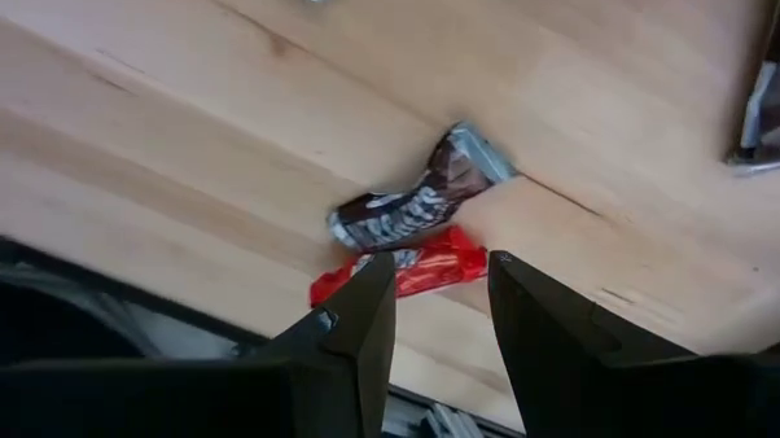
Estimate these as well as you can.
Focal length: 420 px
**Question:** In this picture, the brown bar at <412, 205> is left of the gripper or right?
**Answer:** left

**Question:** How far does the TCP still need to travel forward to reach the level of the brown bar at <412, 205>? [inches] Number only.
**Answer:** 2.2

